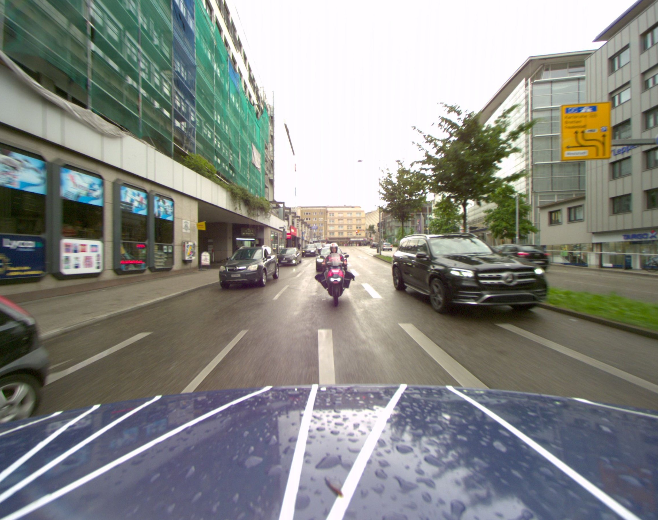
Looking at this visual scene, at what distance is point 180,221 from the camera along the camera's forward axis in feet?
46.1

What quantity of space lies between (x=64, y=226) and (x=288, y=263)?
1334 centimetres

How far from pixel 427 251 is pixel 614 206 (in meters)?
28.5

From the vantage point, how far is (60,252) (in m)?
7.88

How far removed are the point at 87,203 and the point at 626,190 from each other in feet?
119

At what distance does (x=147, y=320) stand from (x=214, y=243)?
2252 cm

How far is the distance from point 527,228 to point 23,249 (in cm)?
3284

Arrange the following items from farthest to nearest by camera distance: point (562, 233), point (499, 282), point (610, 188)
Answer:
1. point (562, 233)
2. point (610, 188)
3. point (499, 282)

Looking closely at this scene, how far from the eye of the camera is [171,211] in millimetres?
13189

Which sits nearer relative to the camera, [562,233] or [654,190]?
[654,190]

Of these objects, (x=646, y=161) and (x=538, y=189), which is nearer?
(x=646, y=161)

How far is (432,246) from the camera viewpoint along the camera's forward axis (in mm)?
7004

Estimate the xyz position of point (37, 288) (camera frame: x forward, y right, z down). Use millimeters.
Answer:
(7380, -8756, 858)

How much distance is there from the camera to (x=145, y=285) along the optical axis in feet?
36.4

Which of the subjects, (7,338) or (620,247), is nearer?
(7,338)

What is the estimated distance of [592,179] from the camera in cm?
2582

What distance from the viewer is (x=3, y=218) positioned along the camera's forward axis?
7213 mm

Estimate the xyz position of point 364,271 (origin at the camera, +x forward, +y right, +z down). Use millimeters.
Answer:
(15858, 2032, 696)

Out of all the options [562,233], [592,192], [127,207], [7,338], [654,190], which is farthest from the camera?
[562,233]

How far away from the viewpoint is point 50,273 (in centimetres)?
764

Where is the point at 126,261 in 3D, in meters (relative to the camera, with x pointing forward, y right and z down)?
(10.48, -8.48, 0.07)

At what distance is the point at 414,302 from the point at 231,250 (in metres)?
23.8

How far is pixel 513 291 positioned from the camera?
5.08 meters
